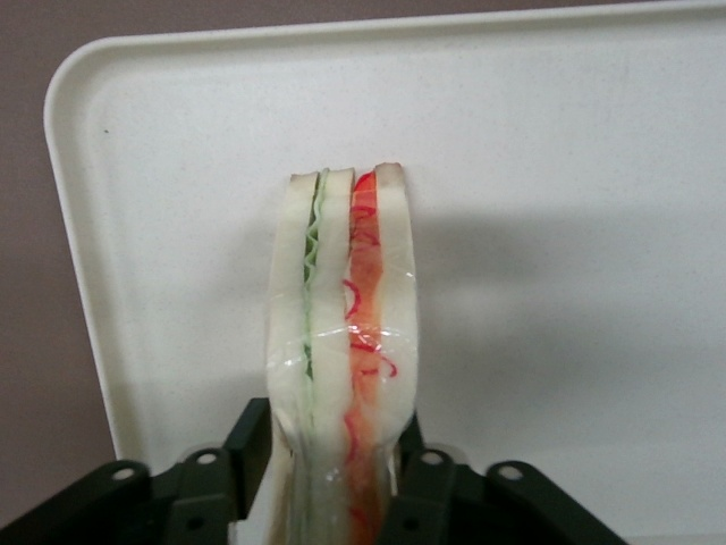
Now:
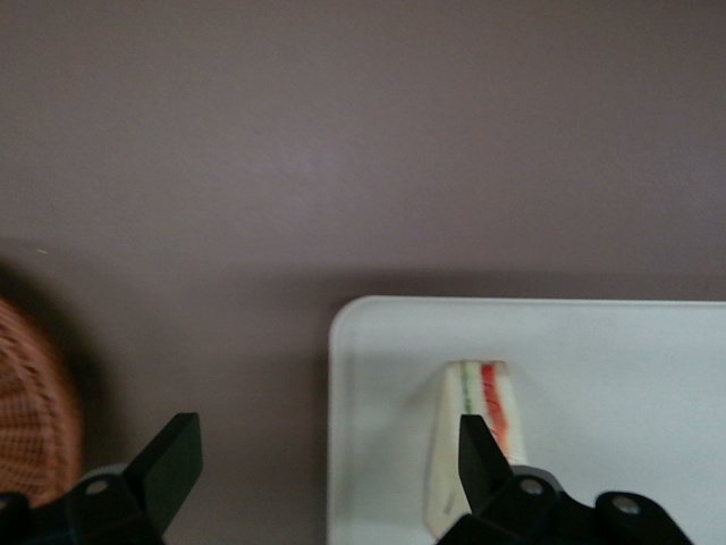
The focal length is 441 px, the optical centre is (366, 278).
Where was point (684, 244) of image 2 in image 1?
out of view
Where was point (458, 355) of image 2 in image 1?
[312, 162]
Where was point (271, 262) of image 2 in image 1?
out of view
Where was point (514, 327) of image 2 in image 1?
[415, 95]
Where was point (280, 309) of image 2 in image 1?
out of view
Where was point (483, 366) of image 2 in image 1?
[358, 176]
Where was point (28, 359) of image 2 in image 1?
out of view
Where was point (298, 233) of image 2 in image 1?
out of view
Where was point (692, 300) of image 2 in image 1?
out of view
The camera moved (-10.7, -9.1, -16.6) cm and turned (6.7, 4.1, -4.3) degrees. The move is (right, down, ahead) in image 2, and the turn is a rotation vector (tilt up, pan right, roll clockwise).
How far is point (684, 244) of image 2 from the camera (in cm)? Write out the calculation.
Same point in image 1: out of view, so can't triangulate
Estimated depth ≈ 35.3 cm
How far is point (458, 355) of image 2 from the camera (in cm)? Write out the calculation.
Same point in image 1: (312, 162)
Lens distortion: small
Without the rotation = (312, 162) rotated by (-6.7, -4.1, 4.3) degrees = (288, 210)
Disparity in x = 288 - 458 = -170 px
Pixels from centre = 288 - 366 = -78 px
Depth = (focal length · move right - pixels from centre · move ahead) / disparity = (441 · (-10.7) - (-78) · (-16.6)) / (-170) = (-4718.7 - 1294.8) / (-170) = -6013.5 / (-170) = 35.4 cm
